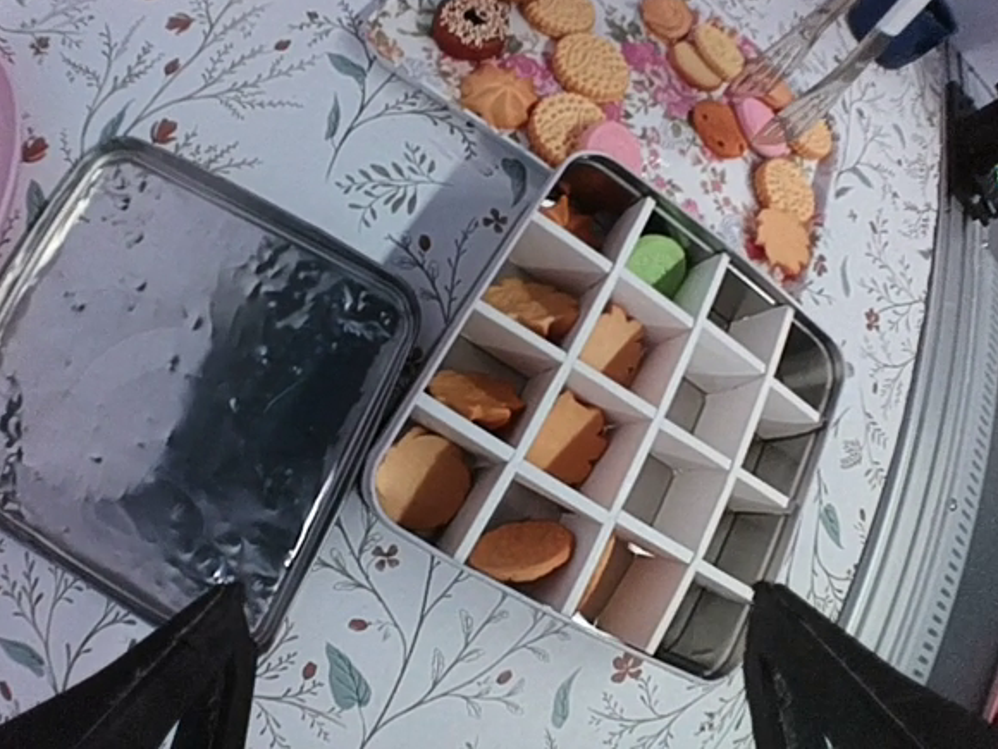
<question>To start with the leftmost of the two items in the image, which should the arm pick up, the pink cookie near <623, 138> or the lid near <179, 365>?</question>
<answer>the lid</answer>
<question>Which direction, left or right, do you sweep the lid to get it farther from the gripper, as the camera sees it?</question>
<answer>left</answer>
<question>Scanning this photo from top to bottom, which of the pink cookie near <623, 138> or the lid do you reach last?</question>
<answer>the lid</answer>
